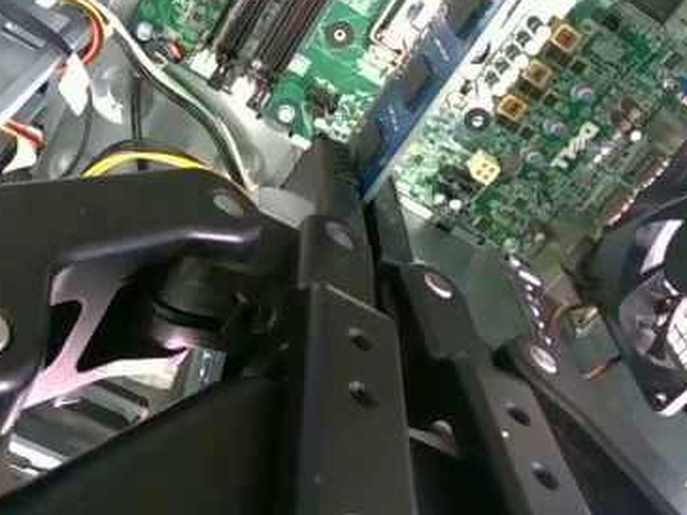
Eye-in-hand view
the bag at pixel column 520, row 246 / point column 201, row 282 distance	No bag in view
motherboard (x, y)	column 572, row 2
